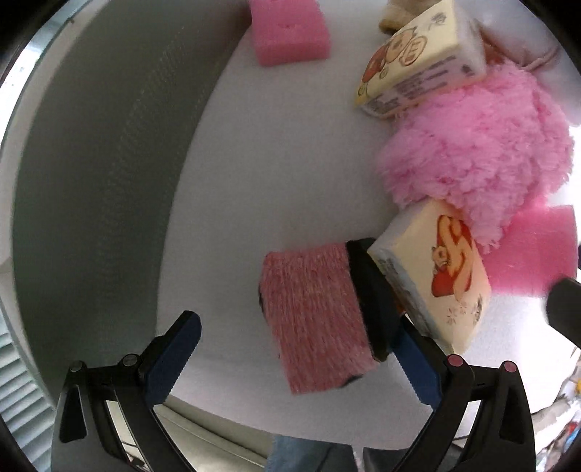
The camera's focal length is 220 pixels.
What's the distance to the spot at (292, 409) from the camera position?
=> 117 mm
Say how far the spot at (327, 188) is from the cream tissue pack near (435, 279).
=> 66 mm
